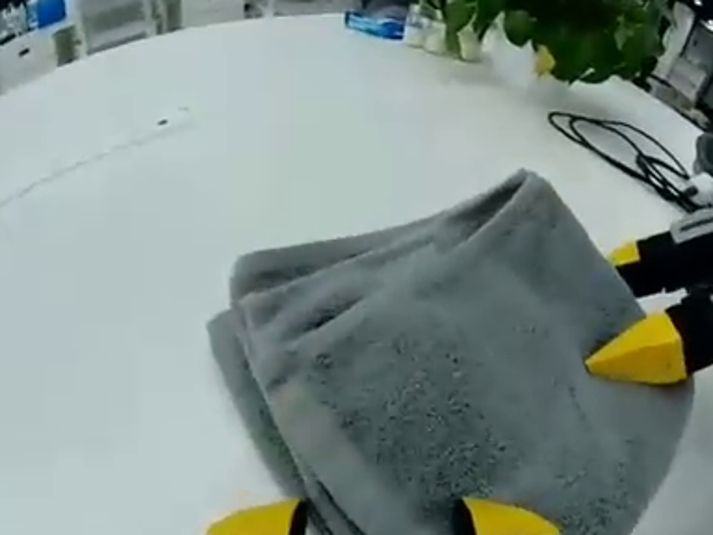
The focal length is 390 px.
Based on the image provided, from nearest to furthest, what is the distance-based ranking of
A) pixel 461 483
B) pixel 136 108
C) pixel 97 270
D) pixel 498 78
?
pixel 461 483, pixel 97 270, pixel 136 108, pixel 498 78

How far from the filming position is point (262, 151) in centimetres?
30.6

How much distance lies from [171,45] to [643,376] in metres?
0.834

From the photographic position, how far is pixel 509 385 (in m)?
0.136

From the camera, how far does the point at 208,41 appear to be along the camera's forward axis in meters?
0.615

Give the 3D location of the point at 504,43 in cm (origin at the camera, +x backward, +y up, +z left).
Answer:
(-54.4, 38.0, -22.8)

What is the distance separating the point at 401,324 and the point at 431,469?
0.054 m

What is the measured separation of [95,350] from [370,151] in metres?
0.251

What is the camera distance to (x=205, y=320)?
0.599ft

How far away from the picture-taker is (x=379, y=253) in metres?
0.178

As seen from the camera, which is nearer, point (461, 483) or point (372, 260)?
point (461, 483)

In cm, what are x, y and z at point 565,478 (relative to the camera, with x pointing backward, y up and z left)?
(-11.1, -7.3, -7.4)

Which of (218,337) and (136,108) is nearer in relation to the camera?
(218,337)

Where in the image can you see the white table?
(39, 301)

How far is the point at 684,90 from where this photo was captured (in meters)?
4.015

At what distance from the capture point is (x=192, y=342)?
17.2 cm

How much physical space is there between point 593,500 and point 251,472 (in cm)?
13.0

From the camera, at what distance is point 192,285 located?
19.8 cm
